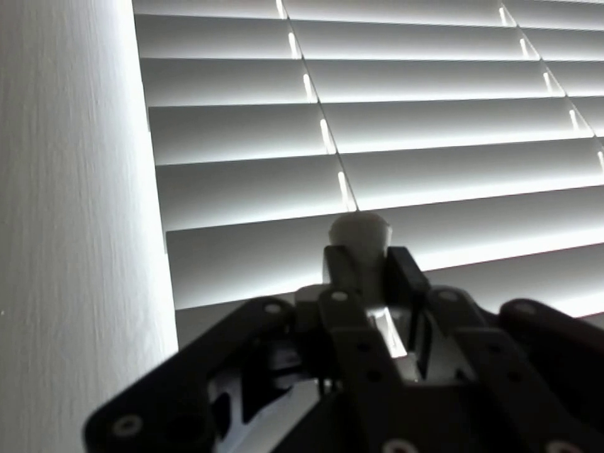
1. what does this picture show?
it shows a black gripper with a pale, rounded object between its fingers in front of white slatted blinds.
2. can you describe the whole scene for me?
a dark gripper reaches up from the bottom of the view, with a pale rounded object between its fingers. behind it are white slatted blinds with light coming through, and a pale surface with a fine grain runs down the left side.
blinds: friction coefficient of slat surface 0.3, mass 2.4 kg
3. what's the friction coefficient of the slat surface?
it's 0.3
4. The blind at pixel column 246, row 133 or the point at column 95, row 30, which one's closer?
blind at pixel column 246, row 133
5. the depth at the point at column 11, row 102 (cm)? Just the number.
30.1
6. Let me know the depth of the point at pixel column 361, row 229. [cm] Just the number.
17.1
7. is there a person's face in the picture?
no, there's no face in view.
